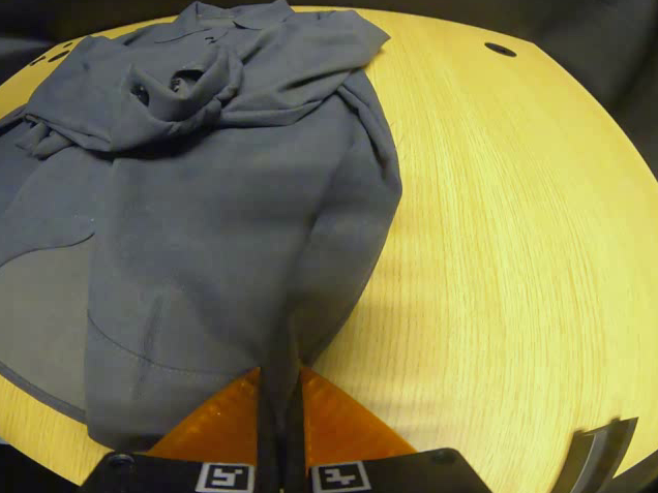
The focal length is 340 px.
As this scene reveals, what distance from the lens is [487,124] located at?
0.910 ft

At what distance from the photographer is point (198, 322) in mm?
162

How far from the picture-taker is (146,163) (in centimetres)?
21.8

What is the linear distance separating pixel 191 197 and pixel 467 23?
0.670 metres

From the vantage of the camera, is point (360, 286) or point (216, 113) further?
point (216, 113)

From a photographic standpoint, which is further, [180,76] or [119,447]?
[180,76]

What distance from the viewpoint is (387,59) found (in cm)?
34.6

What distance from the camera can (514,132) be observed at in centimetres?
27.5

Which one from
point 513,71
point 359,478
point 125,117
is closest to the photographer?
point 359,478

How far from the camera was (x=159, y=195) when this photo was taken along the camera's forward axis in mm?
205

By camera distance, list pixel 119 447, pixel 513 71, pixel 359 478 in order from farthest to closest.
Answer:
pixel 513 71 → pixel 119 447 → pixel 359 478

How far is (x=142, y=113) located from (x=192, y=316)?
0.574 ft

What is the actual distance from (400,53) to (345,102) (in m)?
0.184

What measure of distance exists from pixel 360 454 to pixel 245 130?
0.254m

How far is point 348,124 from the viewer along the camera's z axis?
0.259 meters

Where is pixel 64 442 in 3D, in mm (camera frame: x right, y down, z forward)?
(-139, 131, 108)

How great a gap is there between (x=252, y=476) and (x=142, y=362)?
11.5 centimetres

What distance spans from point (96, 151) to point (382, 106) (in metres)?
0.263

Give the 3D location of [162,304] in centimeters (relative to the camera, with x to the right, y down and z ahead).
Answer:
(-9.1, 3.8, 16.5)

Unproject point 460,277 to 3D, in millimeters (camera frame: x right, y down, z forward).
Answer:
(78, 21, 184)

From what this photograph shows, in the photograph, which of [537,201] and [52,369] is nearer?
[52,369]

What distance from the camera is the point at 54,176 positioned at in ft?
0.693

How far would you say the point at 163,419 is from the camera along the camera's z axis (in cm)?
12.7
